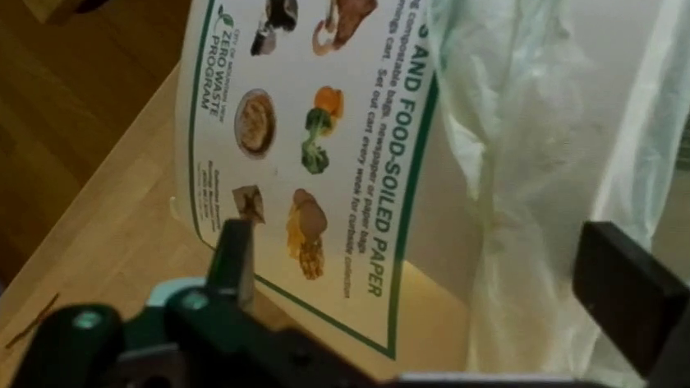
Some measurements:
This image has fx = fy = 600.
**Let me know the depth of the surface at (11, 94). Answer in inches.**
65.7 in

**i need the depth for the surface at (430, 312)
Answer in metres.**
0.213 m

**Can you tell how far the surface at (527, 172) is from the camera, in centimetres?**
17.3 cm

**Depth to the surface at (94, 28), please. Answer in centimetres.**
156.2 cm

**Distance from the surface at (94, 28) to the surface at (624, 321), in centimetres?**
166.8 cm

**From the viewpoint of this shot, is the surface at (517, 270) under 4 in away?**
no

